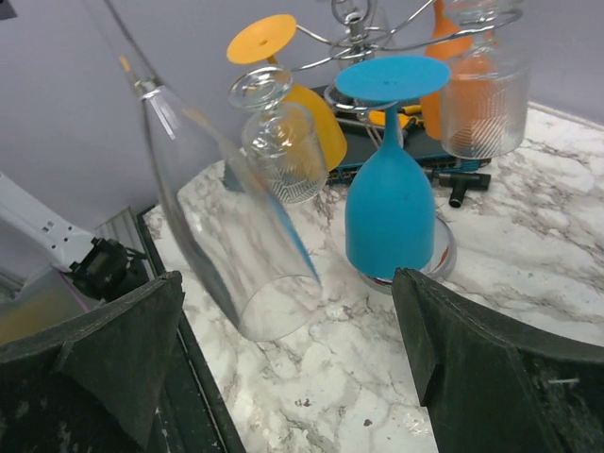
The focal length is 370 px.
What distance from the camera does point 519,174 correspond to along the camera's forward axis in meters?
0.578

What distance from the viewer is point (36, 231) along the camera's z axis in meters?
0.513

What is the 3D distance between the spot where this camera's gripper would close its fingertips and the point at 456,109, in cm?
23.3

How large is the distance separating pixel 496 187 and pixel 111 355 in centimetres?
60.4

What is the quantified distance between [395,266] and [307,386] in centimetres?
24.4

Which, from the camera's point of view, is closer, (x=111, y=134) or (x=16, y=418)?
(x=16, y=418)

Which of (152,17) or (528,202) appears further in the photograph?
(152,17)

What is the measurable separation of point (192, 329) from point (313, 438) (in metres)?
0.265

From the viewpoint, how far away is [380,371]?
1.502 ft

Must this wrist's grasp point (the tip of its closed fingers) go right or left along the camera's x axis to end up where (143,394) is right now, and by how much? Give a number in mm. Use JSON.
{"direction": "left", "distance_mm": 44}

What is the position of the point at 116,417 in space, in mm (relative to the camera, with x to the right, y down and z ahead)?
(-50, 50, 97)

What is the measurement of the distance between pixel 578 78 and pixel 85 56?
85.9cm

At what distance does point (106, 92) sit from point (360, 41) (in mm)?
615

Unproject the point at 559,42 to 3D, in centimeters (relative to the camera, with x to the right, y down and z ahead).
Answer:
(40.3, -29.5, 57.9)

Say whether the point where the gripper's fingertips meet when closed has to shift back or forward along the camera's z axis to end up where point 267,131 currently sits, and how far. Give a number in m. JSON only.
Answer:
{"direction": "forward", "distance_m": 0.160}

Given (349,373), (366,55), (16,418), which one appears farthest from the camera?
(349,373)

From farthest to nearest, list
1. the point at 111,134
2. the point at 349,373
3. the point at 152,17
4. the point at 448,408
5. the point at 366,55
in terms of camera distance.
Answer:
the point at 111,134, the point at 152,17, the point at 349,373, the point at 366,55, the point at 448,408

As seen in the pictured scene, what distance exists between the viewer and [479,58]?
0.274m

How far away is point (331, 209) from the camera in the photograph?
66.2 centimetres

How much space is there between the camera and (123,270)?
609mm

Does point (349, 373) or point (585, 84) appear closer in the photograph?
point (349, 373)

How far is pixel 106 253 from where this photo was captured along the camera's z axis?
584mm

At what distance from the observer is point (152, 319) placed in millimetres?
119

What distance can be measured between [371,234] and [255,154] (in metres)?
0.123

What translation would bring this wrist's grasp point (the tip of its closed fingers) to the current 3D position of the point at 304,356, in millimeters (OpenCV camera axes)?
(5, 154, 354)

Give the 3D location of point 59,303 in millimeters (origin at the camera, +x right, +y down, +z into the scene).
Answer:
(-500, 151, 747)

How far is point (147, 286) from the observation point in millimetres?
123
